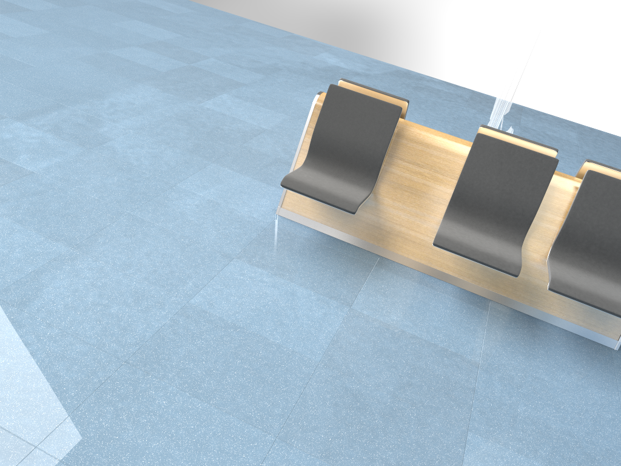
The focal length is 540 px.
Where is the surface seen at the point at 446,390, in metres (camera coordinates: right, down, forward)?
(0.66, 0.76, 2.61)

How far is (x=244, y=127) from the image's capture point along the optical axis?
486cm

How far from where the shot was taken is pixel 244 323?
2.71m

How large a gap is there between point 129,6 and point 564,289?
7.22 meters

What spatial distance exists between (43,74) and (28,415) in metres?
3.82

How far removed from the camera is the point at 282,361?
2544 mm

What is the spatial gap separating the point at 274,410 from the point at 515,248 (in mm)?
1760

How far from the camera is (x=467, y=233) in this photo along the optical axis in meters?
3.19

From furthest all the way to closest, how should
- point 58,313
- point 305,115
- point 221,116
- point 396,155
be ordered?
point 305,115, point 221,116, point 396,155, point 58,313

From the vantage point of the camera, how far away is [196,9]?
28.1 feet

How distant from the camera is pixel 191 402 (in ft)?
7.34

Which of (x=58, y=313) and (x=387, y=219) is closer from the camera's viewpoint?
(x=58, y=313)

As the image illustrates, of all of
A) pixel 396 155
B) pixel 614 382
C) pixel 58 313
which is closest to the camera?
pixel 58 313

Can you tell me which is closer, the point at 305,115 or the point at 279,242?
the point at 279,242

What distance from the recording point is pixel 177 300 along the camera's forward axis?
9.01 feet

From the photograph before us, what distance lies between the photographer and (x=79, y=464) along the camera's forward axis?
1.91 meters

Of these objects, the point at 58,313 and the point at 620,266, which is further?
the point at 620,266

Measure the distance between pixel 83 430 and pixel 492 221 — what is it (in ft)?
8.08

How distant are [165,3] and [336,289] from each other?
23.2ft

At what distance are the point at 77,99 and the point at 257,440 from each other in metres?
3.60

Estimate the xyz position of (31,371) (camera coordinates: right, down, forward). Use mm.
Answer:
(-1138, 566, 2196)

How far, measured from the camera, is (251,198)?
12.5 feet

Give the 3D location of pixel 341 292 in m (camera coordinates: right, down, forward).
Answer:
(0.18, 0.34, 3.10)
